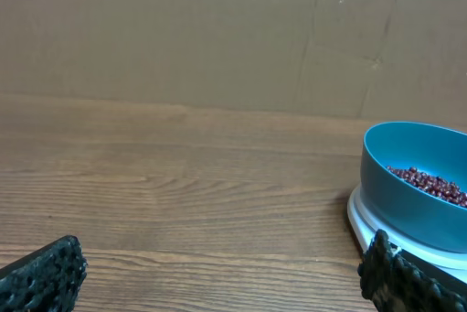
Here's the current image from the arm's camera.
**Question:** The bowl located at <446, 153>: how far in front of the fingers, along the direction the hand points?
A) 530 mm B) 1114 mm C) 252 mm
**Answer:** C

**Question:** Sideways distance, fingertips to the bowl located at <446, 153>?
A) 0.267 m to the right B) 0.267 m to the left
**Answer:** A

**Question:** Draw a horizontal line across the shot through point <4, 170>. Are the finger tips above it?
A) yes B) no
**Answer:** B

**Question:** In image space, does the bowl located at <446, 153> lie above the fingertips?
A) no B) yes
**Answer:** B

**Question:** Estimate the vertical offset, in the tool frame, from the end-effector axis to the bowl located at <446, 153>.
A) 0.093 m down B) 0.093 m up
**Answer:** A

